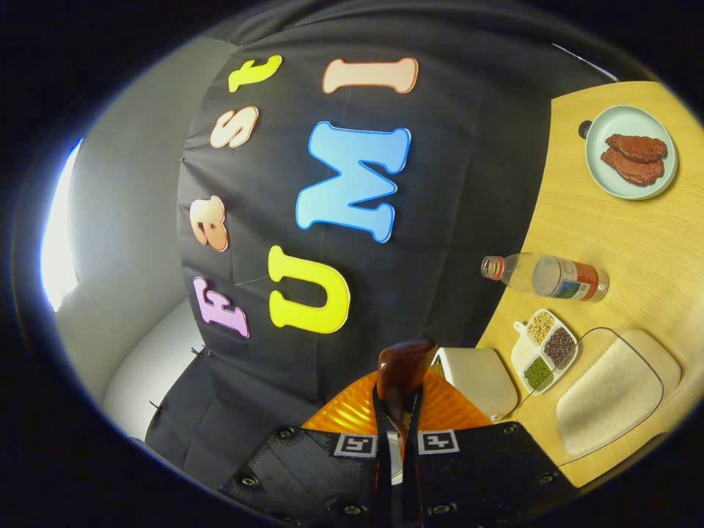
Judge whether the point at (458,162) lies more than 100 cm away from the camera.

No.

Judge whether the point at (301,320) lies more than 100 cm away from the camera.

No.

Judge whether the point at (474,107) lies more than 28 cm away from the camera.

Yes.

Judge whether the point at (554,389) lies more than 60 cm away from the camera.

No.

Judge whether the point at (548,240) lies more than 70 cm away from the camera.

No.

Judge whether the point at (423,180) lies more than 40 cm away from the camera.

Yes.

